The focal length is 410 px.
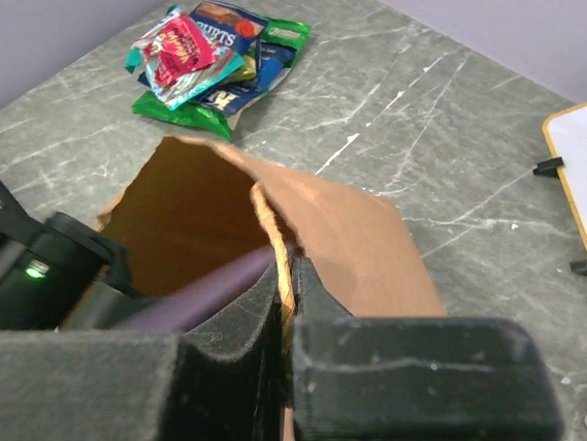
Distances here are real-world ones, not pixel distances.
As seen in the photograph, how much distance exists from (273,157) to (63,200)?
1.053 feet

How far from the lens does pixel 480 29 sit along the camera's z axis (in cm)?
65.7

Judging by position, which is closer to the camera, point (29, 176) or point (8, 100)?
point (29, 176)

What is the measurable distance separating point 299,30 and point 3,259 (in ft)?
2.02

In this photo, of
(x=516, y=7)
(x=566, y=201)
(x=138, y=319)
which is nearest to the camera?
(x=138, y=319)

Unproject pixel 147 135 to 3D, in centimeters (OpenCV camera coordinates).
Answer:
(-23.5, -13.6, 65.7)

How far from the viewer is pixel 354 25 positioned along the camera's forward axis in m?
0.73

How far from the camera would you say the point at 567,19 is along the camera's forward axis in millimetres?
551

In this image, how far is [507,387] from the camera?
1.50 inches

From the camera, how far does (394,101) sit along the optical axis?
64.5cm

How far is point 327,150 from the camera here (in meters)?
0.61

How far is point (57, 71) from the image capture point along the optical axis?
767 millimetres

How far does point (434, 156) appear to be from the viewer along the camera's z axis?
1.944ft

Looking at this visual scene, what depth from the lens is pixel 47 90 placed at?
72.5 cm

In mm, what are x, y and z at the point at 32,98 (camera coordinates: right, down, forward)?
(-457, -213, 719)

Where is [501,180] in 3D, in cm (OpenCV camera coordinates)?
(29.8, -5.7, 56.4)

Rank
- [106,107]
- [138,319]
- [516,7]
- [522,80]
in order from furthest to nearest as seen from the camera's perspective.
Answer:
[106,107]
[522,80]
[516,7]
[138,319]

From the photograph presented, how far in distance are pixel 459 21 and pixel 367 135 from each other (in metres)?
0.28

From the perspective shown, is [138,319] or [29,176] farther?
[29,176]

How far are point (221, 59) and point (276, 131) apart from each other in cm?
13.4

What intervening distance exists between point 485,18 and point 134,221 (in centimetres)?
63.4

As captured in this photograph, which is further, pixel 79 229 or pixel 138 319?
pixel 79 229

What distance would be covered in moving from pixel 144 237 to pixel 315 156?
0.35 m
